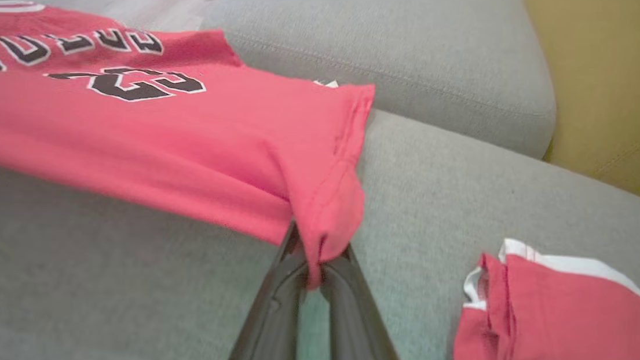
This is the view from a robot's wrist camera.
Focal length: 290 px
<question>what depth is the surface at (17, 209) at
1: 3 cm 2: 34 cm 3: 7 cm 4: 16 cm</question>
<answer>4</answer>
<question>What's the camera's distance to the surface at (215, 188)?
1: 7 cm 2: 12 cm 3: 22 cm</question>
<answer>2</answer>
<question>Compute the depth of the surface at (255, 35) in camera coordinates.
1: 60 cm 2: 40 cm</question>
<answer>2</answer>
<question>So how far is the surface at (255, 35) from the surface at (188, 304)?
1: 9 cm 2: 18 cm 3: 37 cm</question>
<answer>3</answer>
